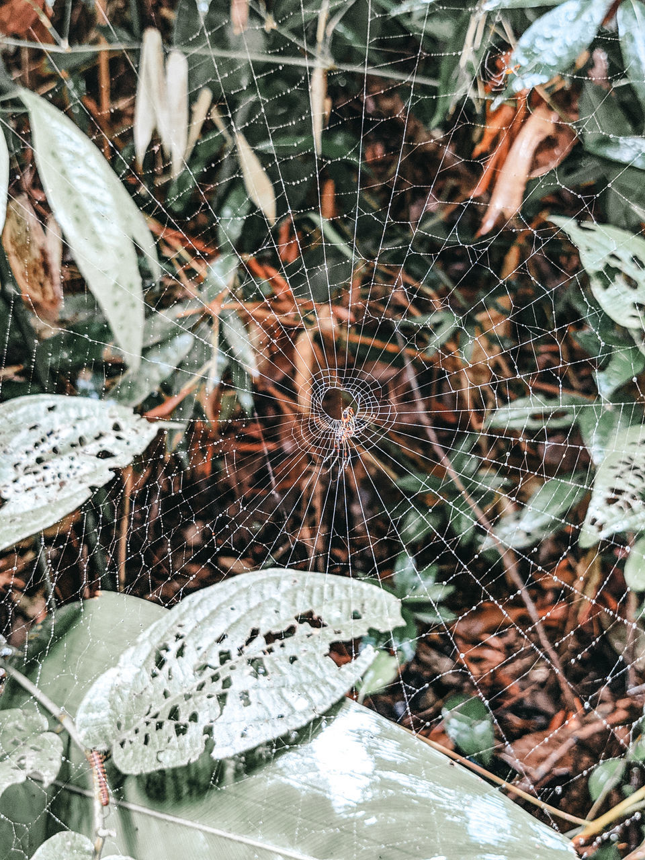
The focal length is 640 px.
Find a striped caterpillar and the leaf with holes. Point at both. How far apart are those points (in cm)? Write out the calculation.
Striped caterpillar: pixel (99, 776), depth ≈ 22.0 cm
Leaf with holes: pixel (234, 669), depth ≈ 22.9 cm
Gap across the image ≈ 5.6 cm
Depth gap = 22.9 - 22.0 = 0.9 cm
Straight-line distance = √(gap across the image² + depth gap²) = √(5.6² + 0.9²) = 5.7 cm
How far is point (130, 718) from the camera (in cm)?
22.6
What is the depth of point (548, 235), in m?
0.218
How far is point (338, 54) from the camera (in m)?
0.221
